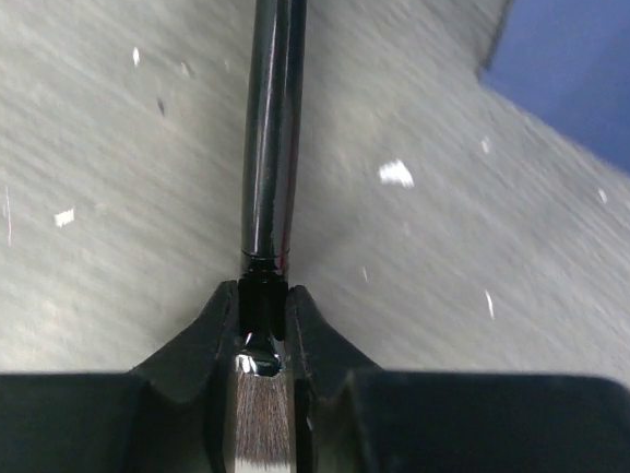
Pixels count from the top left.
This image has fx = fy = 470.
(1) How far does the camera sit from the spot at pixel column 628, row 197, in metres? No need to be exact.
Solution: It's roughly 0.16 metres from the lens.
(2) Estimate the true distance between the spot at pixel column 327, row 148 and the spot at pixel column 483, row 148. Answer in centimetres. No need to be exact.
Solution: Around 5 centimetres.
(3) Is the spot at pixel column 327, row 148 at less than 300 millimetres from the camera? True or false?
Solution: True.
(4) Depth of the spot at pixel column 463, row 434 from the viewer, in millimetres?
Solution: Close to 33 millimetres.
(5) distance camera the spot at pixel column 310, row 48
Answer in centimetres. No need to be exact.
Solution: Roughly 13 centimetres.
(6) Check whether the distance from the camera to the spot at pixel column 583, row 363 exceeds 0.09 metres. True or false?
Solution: True.
